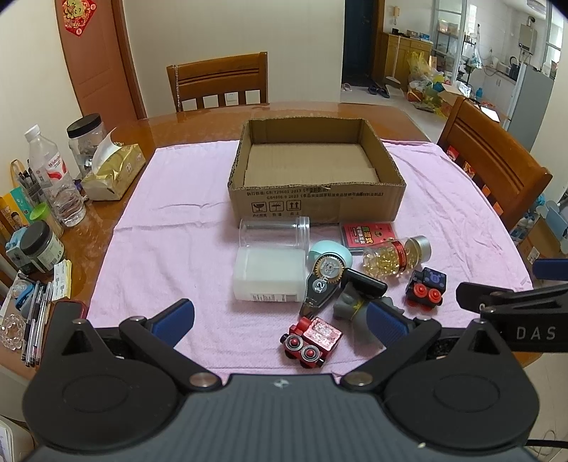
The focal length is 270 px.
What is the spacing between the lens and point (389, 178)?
39.5 centimetres

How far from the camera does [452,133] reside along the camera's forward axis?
60.8 cm

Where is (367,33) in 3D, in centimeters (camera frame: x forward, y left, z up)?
(292.6, -129.4, 308.2)

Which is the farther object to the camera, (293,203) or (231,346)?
(293,203)

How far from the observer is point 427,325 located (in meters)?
0.08

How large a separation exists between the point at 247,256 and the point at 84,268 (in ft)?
0.95

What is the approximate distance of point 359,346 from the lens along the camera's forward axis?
27.4 cm

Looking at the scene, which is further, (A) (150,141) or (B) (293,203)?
(A) (150,141)

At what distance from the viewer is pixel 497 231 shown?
37.5 cm

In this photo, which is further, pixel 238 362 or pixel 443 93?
pixel 443 93

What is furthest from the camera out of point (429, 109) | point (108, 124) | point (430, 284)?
point (429, 109)

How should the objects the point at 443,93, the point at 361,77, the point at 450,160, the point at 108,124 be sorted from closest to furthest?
the point at 450,160
the point at 108,124
the point at 443,93
the point at 361,77

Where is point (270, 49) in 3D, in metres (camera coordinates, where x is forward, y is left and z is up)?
(1.714, 0.084, 1.515)

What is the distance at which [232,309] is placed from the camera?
311 millimetres

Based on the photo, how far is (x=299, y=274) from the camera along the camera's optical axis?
0.976ft

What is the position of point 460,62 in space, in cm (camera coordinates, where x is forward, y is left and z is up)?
(263.9, -274.8, 270.9)

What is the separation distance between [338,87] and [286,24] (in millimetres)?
727

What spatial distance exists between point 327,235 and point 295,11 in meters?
2.05

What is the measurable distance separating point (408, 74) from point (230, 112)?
3.69 m

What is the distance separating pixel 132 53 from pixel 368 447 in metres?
2.56

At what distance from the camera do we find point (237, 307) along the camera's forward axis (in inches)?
12.31

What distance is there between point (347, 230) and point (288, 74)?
6.676 feet

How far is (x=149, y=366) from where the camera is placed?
0.06 m
